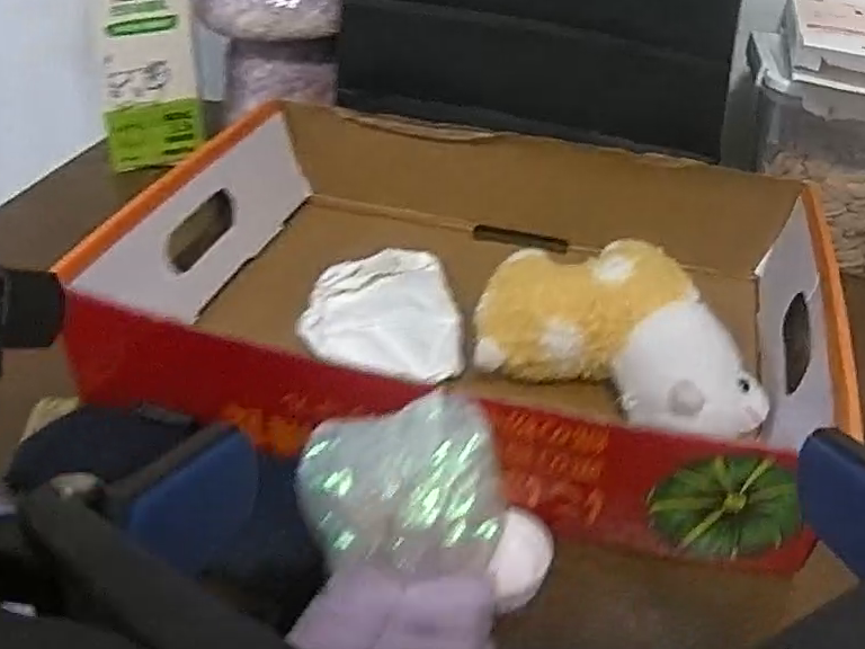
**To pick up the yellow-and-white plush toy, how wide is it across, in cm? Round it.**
7 cm.

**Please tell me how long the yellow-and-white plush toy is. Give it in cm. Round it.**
12 cm.

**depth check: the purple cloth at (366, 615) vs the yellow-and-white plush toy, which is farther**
The yellow-and-white plush toy.

